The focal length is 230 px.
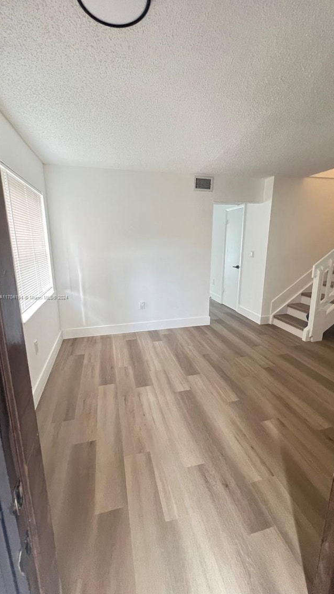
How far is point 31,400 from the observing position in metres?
0.67

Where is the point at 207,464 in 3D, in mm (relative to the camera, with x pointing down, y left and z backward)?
(1139, -276, -1588)

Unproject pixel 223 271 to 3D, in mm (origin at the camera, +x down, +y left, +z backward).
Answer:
(-579, -1293, -5317)

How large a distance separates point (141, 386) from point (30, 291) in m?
1.48

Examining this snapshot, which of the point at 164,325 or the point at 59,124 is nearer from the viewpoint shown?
the point at 59,124

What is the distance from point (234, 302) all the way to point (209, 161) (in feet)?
9.54

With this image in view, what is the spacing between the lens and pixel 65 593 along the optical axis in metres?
1.00

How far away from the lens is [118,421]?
199 centimetres

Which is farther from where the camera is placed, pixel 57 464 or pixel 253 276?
pixel 253 276

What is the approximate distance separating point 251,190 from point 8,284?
13.5 ft

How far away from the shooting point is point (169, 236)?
367 cm

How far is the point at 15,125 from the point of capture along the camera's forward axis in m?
1.96

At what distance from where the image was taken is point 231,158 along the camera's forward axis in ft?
9.20

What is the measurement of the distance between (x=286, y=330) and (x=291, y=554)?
3.20m

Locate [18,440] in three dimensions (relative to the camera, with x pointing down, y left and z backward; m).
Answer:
(0.33, 0.34, -0.53)

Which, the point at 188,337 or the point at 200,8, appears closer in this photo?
the point at 200,8

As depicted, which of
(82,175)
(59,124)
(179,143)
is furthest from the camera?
(82,175)

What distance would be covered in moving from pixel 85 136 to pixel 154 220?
1.52 meters

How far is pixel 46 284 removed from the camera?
3.04 m

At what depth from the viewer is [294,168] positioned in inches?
128

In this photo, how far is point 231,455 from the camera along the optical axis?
1.65 meters

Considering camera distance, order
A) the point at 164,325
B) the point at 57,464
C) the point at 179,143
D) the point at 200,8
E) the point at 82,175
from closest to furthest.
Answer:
1. the point at 200,8
2. the point at 57,464
3. the point at 179,143
4. the point at 82,175
5. the point at 164,325

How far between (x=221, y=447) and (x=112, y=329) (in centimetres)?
246
